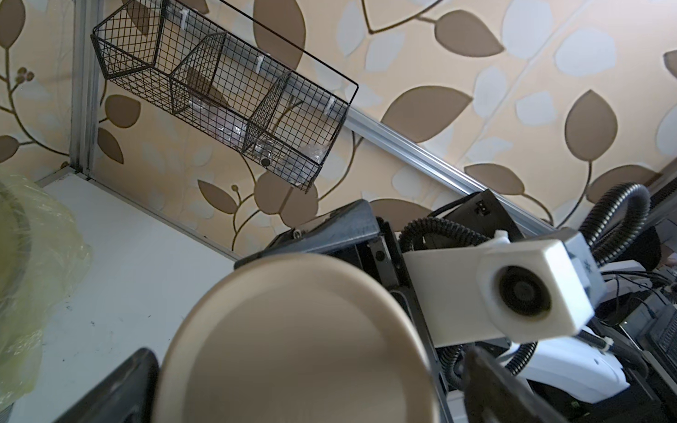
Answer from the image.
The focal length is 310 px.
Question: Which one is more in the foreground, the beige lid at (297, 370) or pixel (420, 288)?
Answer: The beige lid at (297, 370) is closer.

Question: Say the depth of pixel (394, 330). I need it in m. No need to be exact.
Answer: Roughly 0.09 meters from the viewpoint.

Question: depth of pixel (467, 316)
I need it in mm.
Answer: I'd say 172 millimeters.

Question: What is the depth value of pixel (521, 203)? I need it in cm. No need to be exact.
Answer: Maybe 60 centimeters.

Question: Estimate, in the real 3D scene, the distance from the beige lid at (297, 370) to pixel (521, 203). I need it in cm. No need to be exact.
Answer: ~63 centimeters

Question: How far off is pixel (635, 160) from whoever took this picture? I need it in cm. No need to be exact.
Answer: Approximately 54 centimeters.

